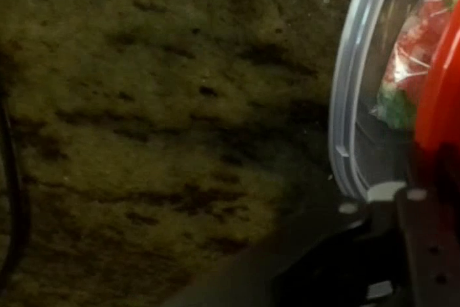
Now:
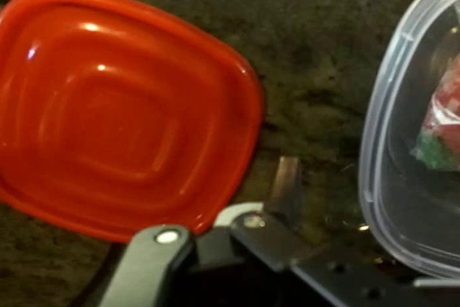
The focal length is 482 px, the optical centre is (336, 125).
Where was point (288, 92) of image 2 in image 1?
[228, 49]
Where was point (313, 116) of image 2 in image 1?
[258, 76]
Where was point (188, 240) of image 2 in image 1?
on the gripper
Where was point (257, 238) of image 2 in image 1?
on the gripper
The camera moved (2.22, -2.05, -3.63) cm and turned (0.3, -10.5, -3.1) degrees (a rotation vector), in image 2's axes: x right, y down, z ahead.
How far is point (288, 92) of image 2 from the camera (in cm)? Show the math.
Same point in image 1: (228, 49)
Lens distortion: small
Corrected for the turn = (228, 49) rotated by (-0.3, 10.5, 3.1) degrees = (322, 50)
Shift in y = 50 − 92 = -42 px
Pixels from centre = 50 − 125 = -75 px
Depth = (focal length × move down − pixels from centre × move ahead) / shift = (482 × (-2.05) − (-75) × (-3.63)) / (-42) = (-988.1 − 272.25) / (-42) = -1260.35 / (-42) = 30.0 cm
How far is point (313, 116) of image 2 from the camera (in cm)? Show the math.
Same point in image 1: (258, 76)
Lens distortion: small
Corrected for the turn = (258, 76) rotated by (-0.3, 10.5, 3.1) degrees = (350, 77)
Shift in y = 77 − 116 = -39 px
Pixels from centre = 77 − 125 = -48 px
Depth = (focal length × move down − pixels from centre × move ahead) / shift = (482 × (-2.05) − (-48) × (-3.63)) / (-39) = (-988.1 − 174.24) / (-39) = -1162.34 / (-39) = 29.8 cm
